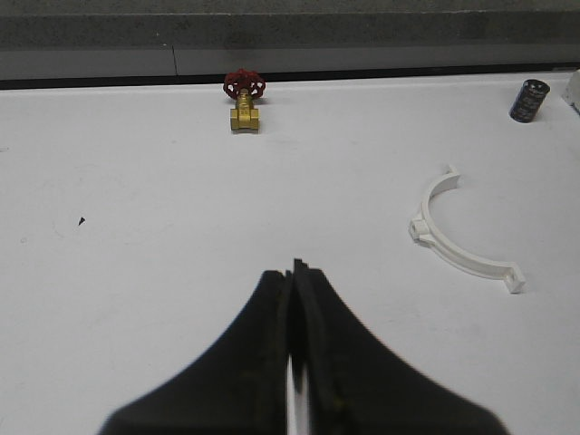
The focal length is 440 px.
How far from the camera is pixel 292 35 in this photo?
560 mm

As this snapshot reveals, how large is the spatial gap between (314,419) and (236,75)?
50.4cm

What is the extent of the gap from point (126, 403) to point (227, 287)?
4.55 inches

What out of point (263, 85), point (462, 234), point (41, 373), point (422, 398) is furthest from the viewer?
point (263, 85)

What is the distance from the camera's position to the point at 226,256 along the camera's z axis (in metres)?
0.410

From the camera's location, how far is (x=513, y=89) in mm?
612

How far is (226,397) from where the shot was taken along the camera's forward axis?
63 millimetres

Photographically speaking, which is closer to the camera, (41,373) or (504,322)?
(41,373)

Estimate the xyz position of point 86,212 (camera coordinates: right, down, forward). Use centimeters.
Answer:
(-20.0, 1.5, 43.8)

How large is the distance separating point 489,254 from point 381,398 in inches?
15.72

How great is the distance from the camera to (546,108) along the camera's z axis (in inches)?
22.91

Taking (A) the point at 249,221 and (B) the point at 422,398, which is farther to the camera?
(A) the point at 249,221

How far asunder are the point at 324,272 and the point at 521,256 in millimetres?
188

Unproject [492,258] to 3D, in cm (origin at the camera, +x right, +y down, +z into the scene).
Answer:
(18.9, 5.7, 41.8)

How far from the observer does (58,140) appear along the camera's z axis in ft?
1.661

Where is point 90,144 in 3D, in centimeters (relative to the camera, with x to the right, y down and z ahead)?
(-22.7, -6.0, 50.5)

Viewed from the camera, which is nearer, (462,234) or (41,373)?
(41,373)

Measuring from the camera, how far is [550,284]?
15.80 inches

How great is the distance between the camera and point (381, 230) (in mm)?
438

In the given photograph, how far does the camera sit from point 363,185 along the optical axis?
480 millimetres

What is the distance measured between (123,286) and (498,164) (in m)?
0.415

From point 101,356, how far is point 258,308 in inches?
11.64

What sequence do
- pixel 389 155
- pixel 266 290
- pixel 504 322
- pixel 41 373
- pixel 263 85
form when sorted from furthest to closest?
pixel 263 85, pixel 389 155, pixel 504 322, pixel 41 373, pixel 266 290
